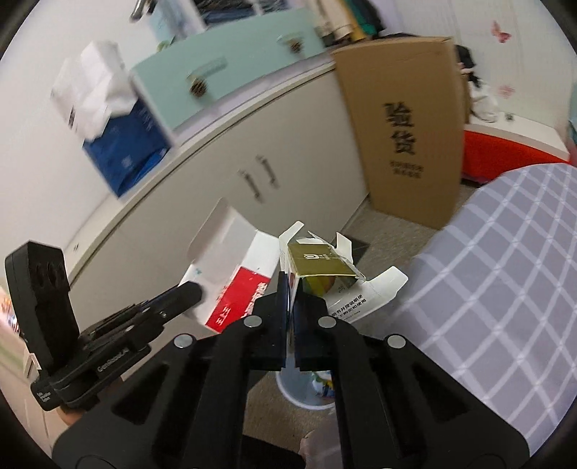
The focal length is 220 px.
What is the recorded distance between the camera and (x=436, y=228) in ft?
2.94

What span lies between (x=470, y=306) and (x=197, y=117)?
0.70m

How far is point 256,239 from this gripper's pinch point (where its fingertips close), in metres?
0.08

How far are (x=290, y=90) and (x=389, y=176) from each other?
0.58 meters

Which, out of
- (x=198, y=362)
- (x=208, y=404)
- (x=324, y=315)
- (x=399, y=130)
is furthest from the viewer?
(x=399, y=130)

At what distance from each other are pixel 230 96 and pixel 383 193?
31.64 inches

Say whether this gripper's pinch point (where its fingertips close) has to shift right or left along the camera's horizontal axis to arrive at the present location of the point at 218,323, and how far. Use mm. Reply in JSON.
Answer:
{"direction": "left", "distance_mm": 56}

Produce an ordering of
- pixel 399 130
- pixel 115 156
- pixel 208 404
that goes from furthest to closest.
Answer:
1. pixel 399 130
2. pixel 115 156
3. pixel 208 404

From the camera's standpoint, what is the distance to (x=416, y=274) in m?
0.15

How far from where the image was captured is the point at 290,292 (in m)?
0.10

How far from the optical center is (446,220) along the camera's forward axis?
0.83 m

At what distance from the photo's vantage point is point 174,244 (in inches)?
20.46

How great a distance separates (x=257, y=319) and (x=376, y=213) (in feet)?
3.77

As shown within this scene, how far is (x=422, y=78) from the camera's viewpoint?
1.634 ft

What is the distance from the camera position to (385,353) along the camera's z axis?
6.2 cm

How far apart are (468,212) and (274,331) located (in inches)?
7.80

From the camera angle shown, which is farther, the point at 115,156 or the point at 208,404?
the point at 115,156

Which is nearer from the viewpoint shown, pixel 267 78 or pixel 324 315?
pixel 324 315

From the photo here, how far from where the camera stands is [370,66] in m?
0.59

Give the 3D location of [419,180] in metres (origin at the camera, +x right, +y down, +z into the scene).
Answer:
(0.544, -0.175, 0.809)

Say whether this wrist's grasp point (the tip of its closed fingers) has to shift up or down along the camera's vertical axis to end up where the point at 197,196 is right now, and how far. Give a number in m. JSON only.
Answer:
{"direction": "up", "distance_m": 0.102}

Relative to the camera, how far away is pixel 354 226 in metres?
1.13

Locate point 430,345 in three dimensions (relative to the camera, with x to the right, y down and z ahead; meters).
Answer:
(0.092, 0.081, 0.107)

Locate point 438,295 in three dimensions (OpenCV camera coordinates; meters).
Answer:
(0.107, 0.053, 0.128)

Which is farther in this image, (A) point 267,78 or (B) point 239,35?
(A) point 267,78

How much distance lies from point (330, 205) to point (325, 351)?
0.88m

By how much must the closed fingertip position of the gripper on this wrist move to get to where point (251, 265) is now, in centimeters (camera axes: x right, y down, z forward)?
(-3.4, 0.0, 5.7)
